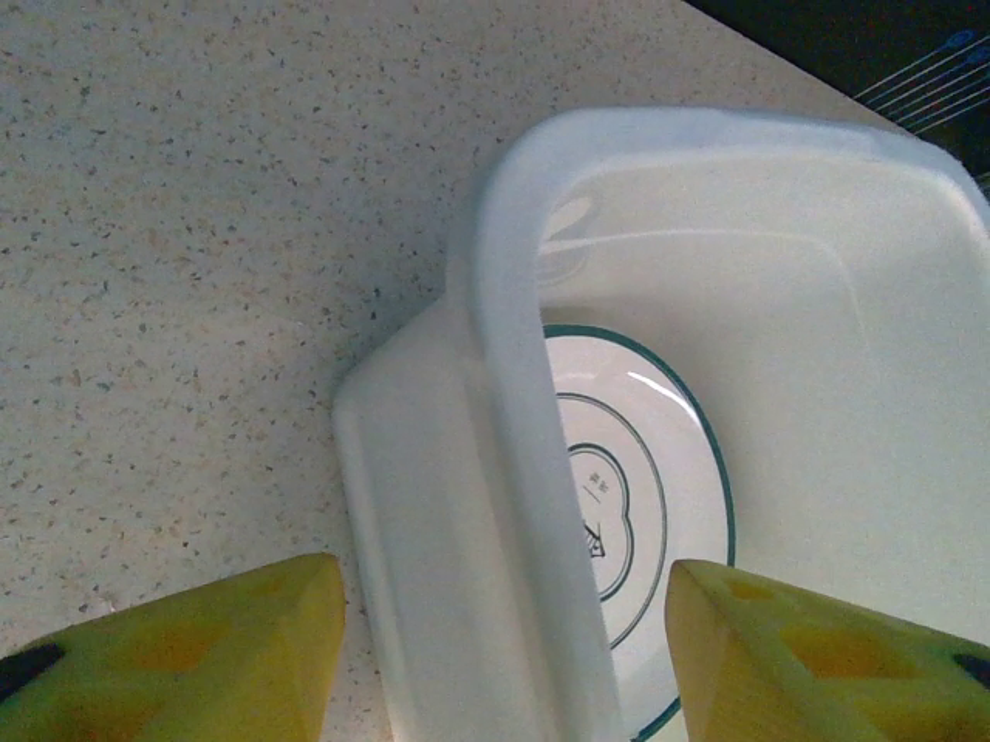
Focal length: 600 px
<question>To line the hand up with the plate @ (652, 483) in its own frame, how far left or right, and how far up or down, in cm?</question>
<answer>7.2 centimeters to the right, 11.0 centimeters down.</answer>
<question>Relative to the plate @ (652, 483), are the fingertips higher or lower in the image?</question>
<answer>Lower.</answer>
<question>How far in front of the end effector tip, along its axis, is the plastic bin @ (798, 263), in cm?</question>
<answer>17.8 centimeters.</answer>
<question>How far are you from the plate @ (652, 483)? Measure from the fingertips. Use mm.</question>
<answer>216 millimeters.</answer>
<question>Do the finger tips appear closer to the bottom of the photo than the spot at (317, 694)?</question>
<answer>No.</answer>
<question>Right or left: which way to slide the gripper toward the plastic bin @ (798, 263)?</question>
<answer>Right.</answer>
